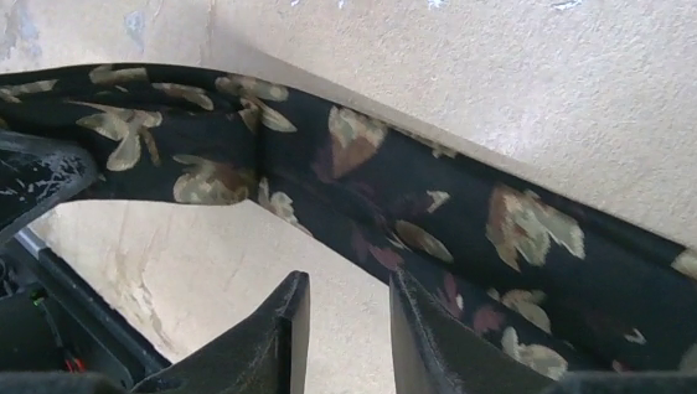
[request] Tell me the distance from the viewpoint to pixel [210, 291].
[reply] ~26.2 cm
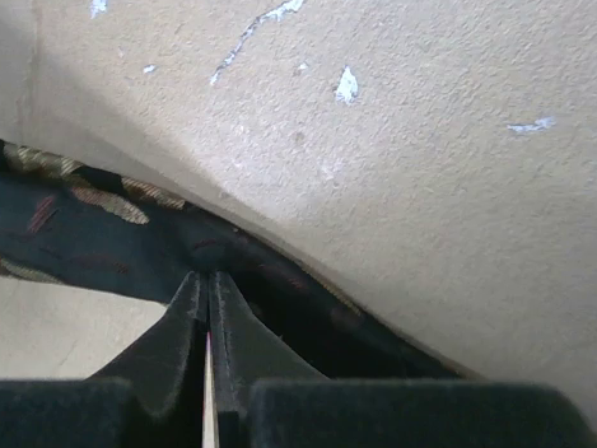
[request] Tell me the distance from the viewpoint to pixel [535, 287].
[reply] ~12.2 cm
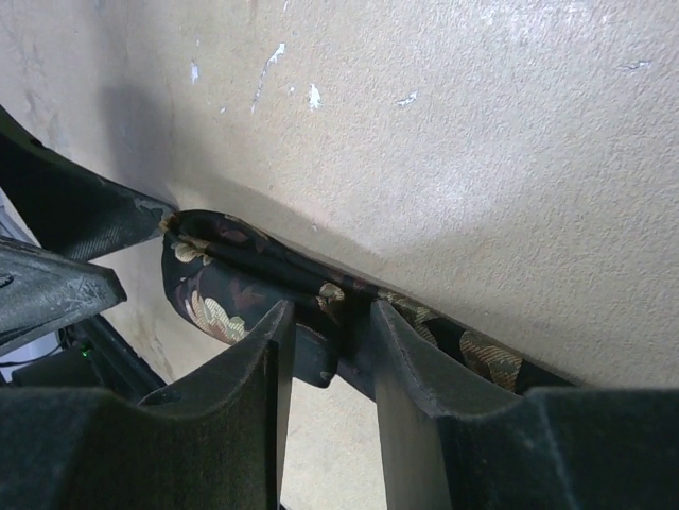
[request] Tell me the distance from the viewpoint to pixel [328, 361].
[reply] ~15.2 cm
